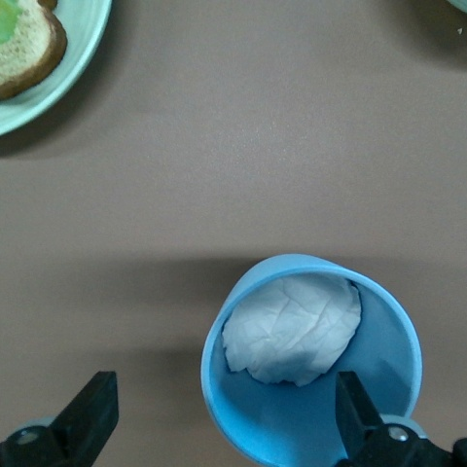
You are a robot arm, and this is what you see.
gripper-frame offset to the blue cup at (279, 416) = 23 mm right / 20 mm down / 6 mm forward
